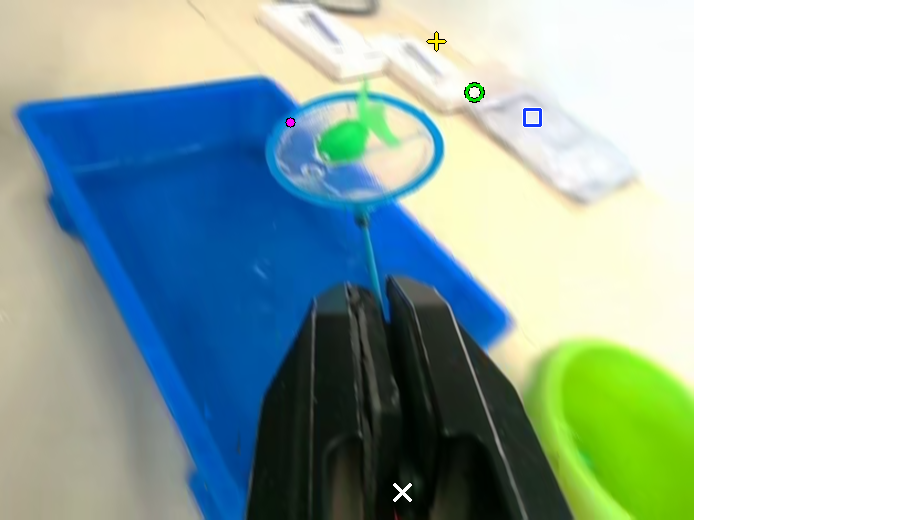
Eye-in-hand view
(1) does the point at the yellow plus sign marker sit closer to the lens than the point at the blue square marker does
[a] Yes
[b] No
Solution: [b]
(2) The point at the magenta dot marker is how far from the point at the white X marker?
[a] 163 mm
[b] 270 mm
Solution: [a]
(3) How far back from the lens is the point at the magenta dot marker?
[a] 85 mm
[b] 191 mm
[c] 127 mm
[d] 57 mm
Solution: [b]
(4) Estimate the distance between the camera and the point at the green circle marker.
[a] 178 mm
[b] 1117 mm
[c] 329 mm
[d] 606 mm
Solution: [d]
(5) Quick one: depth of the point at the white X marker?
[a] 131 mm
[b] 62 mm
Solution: [b]
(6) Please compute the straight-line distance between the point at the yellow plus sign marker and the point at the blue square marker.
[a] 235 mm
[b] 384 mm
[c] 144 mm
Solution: [a]
